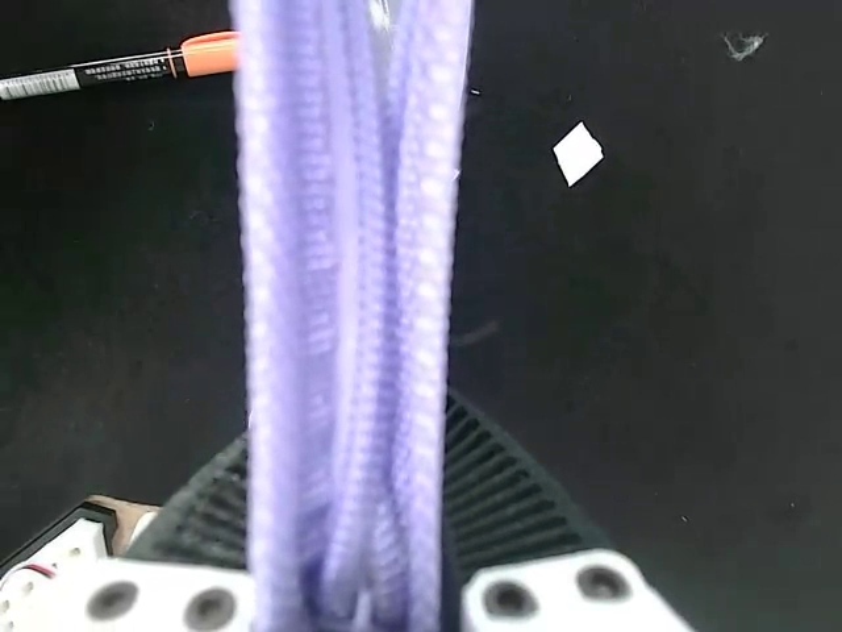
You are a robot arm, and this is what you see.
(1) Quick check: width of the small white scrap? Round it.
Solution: 2 cm.
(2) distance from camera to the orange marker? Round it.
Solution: 25 cm.
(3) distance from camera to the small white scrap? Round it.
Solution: 30 cm.
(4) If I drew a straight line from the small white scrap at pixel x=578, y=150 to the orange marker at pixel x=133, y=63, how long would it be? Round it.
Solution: 20 cm.
